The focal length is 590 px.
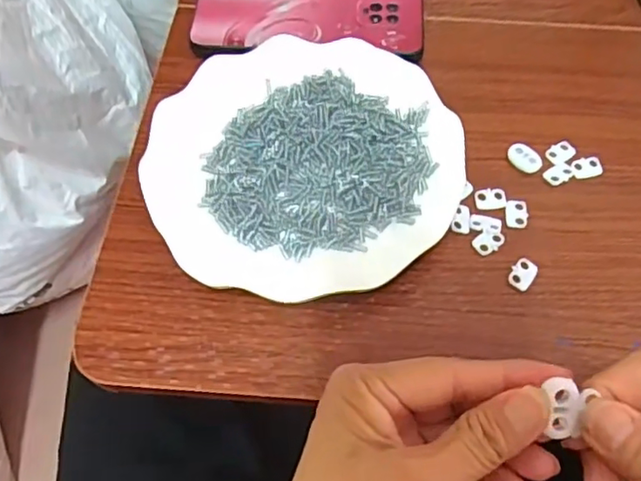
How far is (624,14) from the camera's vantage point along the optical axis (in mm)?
433

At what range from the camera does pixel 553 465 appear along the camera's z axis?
22.3 centimetres

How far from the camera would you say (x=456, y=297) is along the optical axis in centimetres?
33.0

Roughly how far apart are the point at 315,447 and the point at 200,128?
0.225 metres

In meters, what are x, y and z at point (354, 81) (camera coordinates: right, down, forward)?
(0.022, -0.104, 0.386)

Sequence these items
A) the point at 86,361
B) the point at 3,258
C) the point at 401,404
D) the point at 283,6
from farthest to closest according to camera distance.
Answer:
the point at 3,258 → the point at 283,6 → the point at 86,361 → the point at 401,404

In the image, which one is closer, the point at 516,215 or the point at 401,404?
the point at 401,404

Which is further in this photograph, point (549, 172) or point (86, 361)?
point (549, 172)

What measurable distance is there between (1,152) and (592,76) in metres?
0.576

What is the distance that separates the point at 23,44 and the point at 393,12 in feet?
1.272

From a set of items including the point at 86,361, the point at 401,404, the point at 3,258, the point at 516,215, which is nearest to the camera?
the point at 401,404

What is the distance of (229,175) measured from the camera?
14.09 inches

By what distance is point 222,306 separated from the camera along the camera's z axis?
0.332m

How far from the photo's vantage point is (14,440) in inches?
31.30

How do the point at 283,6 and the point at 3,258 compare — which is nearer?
the point at 283,6

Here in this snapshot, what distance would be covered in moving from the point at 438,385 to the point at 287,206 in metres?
0.159

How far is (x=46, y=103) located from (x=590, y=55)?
0.524 m

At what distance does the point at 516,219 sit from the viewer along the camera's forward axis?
349 mm

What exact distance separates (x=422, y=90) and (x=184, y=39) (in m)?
0.178

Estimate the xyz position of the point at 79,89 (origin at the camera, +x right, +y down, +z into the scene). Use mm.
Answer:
(-260, -164, 648)

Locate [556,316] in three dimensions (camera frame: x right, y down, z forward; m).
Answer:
(0.130, 0.042, 0.322)

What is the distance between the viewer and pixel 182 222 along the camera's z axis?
13.24 inches

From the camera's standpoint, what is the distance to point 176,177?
354mm
